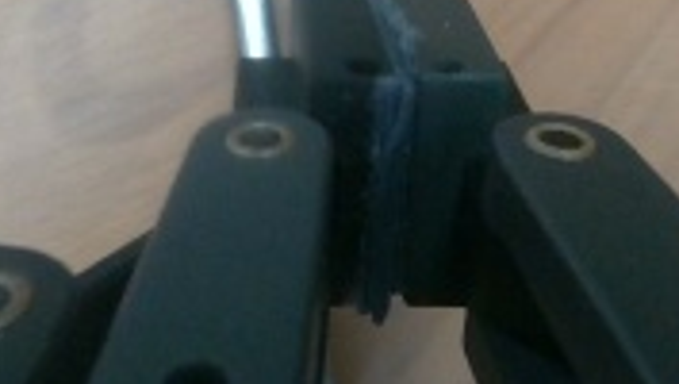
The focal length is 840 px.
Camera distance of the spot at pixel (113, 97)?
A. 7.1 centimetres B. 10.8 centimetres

B

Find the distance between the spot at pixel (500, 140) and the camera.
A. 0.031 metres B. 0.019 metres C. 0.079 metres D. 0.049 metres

C

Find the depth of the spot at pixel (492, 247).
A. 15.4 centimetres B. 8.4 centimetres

B

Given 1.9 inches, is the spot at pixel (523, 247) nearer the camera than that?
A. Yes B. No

B

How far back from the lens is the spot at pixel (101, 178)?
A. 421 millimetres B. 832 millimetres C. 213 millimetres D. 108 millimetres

D

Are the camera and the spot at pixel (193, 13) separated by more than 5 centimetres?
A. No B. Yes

B

